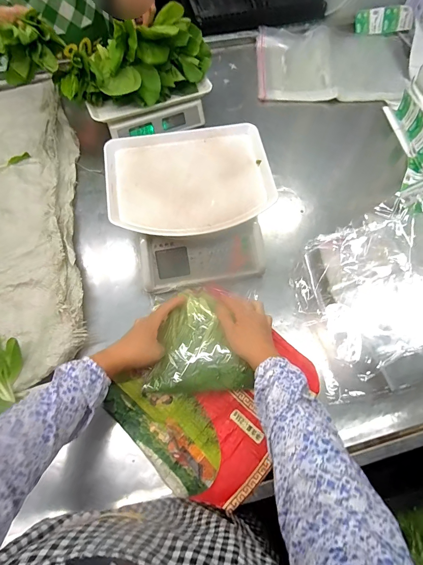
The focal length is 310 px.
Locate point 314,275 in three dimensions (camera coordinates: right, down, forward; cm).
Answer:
(19.8, -1.4, 60.0)

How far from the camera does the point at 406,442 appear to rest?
0.500m

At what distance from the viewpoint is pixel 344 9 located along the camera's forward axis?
954mm

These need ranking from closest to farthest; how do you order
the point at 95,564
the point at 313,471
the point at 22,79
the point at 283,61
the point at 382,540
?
the point at 95,564 < the point at 382,540 < the point at 313,471 < the point at 22,79 < the point at 283,61

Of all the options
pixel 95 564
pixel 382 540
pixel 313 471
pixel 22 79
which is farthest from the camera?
pixel 22 79

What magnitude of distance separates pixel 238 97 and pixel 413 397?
2.663 ft

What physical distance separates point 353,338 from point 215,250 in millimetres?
288

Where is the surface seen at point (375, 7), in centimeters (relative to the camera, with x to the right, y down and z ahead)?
(49.9, -83.6, 95.1)

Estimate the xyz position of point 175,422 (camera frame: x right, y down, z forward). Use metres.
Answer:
(-0.060, 0.232, 0.518)

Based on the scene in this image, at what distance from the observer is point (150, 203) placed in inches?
21.82

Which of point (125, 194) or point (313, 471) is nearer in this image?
point (313, 471)

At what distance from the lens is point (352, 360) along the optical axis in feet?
1.757

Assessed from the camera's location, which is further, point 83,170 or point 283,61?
point 283,61

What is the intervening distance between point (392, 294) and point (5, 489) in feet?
2.027

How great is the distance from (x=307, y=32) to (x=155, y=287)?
0.918 metres

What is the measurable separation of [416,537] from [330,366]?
369mm

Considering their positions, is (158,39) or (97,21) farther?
(97,21)

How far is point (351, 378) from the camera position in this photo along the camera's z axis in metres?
0.531

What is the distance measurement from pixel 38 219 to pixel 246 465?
607 mm

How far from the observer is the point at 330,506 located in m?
0.299

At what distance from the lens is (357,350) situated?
0.535 meters

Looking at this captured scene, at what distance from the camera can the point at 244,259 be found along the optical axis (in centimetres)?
58.5

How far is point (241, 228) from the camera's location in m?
0.574
